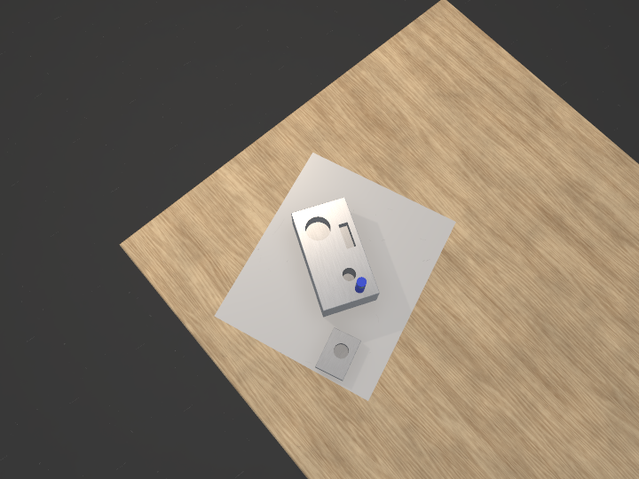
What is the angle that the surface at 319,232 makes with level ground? About 0°.
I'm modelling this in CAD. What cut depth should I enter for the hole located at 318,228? About 2.5 cm.
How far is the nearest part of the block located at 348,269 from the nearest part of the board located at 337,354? About 2.2 cm.
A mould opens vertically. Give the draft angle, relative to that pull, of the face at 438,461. About 90°.
